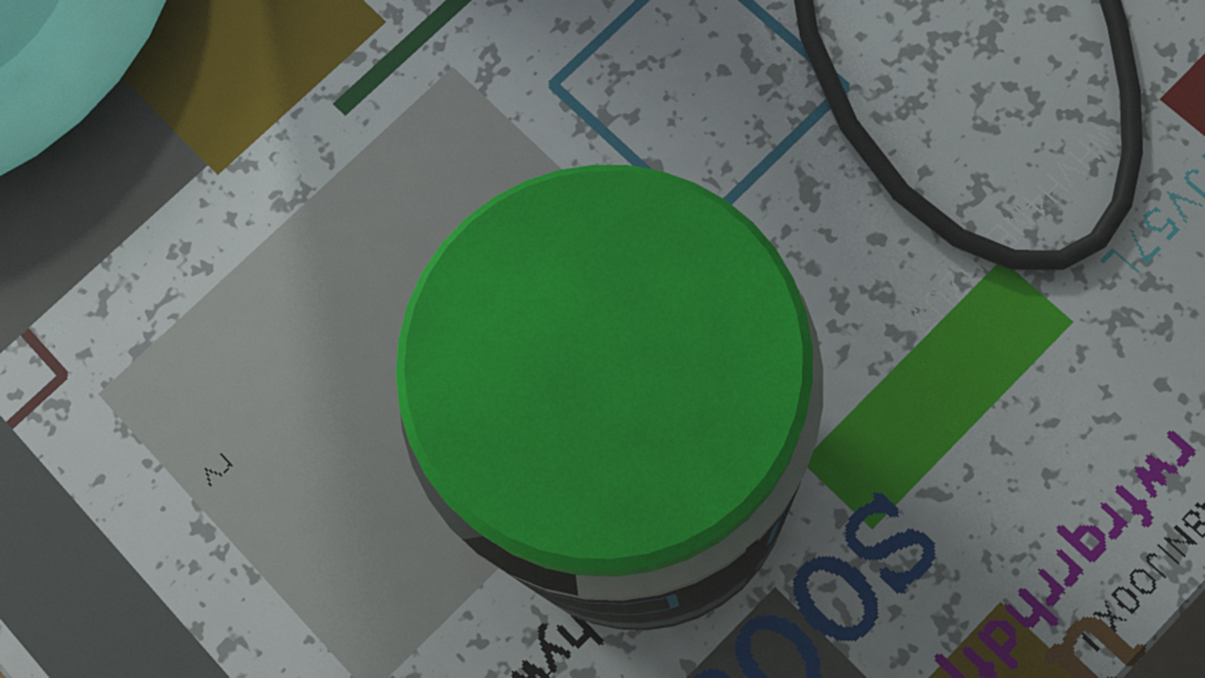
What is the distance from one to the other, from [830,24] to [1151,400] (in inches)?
5.67

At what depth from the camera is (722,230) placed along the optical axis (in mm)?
264

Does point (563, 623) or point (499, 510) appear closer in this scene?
point (499, 510)

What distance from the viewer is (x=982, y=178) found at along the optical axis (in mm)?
417

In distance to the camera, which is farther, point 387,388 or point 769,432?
point 387,388

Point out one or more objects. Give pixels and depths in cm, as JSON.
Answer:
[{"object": "jar", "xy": [612, 392], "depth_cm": 25.8}]

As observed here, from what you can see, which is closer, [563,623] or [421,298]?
[421,298]

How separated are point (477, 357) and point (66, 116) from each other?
0.224 meters

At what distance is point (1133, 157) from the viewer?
40.9 centimetres

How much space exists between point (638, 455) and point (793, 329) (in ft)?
0.118

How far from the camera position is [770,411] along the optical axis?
255 millimetres

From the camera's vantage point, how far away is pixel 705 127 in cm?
42.7

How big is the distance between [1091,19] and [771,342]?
22.6 cm

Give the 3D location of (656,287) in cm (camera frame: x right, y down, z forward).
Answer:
(1.0, -0.9, 26.2)

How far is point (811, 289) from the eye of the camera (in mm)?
412

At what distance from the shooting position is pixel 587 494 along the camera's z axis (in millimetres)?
254

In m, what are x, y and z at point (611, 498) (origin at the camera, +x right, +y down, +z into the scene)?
(0.002, 0.028, 0.253)

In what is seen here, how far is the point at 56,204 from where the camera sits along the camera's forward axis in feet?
1.429
